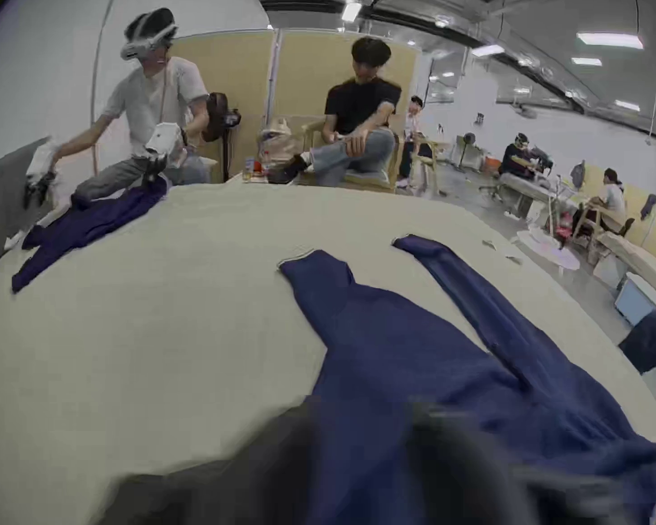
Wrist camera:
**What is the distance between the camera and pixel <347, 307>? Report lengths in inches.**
Around 13.6 in.

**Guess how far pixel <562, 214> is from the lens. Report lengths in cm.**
Around 239.0 cm.

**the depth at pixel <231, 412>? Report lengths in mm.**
Around 214 mm.

